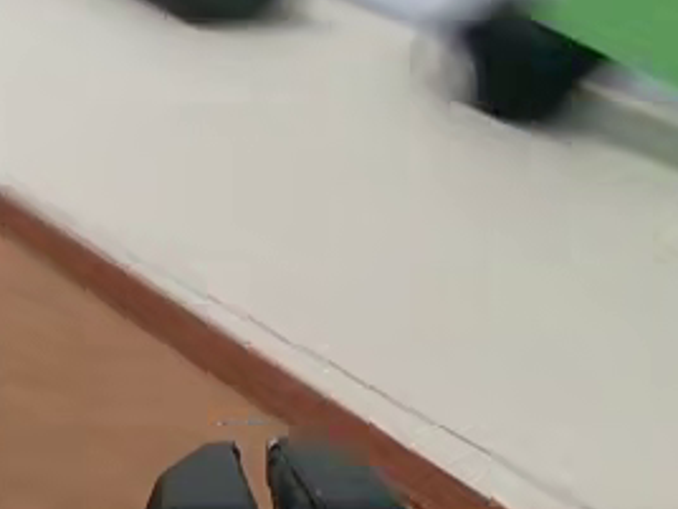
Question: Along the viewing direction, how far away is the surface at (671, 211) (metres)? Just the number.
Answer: 0.524

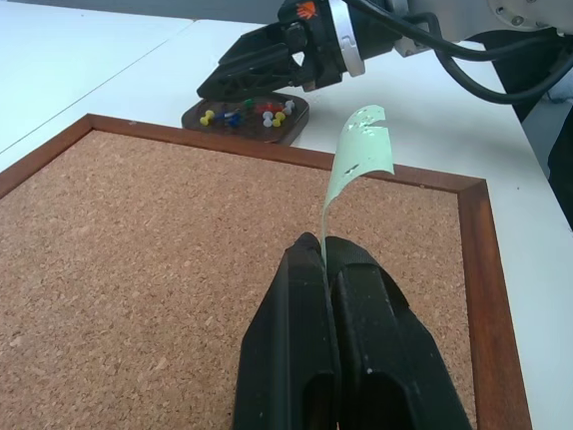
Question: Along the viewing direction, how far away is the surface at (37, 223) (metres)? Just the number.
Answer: 0.212

